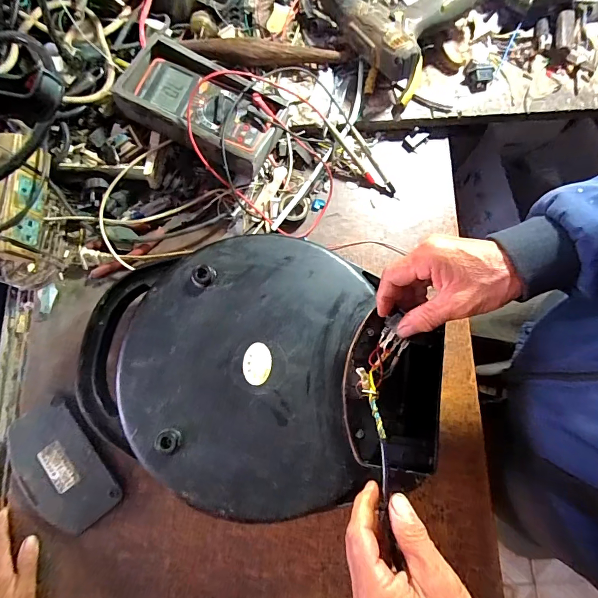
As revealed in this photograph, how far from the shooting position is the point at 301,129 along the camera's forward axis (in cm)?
56.2

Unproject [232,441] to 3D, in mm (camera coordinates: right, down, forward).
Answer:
(-70, 150, 397)

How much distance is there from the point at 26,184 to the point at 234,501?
1.368ft

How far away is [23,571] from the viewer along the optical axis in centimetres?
43.6

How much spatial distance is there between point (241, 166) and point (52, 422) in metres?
0.410

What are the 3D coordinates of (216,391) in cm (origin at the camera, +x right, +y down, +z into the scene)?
(-8.8, 9.9, 40.7)

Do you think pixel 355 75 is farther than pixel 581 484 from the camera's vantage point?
Yes

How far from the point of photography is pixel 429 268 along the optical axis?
0.327 m

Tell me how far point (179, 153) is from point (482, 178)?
103.0cm

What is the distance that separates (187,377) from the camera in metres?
0.410

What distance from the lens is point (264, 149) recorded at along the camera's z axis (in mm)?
495

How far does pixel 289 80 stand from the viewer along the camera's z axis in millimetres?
571

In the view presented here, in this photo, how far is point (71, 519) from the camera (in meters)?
0.461

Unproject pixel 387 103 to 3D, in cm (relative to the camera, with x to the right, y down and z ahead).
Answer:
(13.1, -29.0, 56.5)

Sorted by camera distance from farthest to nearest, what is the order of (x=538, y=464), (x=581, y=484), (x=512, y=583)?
1. (x=512, y=583)
2. (x=538, y=464)
3. (x=581, y=484)

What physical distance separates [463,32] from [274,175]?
0.378 metres

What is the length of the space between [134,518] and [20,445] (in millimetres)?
174

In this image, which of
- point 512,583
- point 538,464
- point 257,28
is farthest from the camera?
point 512,583

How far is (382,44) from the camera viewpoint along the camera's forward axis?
498 mm

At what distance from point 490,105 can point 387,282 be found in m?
0.390

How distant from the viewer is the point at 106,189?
0.542m

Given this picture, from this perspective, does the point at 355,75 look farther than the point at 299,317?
Yes

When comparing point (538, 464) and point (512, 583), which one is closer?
point (538, 464)
